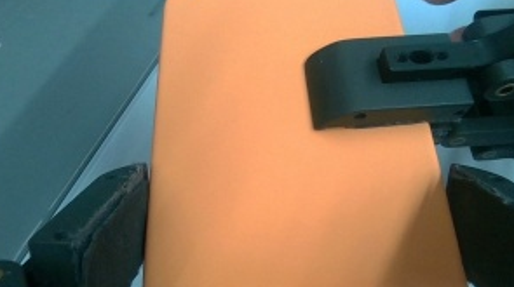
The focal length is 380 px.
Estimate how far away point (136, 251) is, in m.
0.081
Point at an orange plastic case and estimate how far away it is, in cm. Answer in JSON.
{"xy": [302, 244], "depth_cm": 7.9}
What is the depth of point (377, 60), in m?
0.084
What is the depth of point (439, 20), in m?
0.238
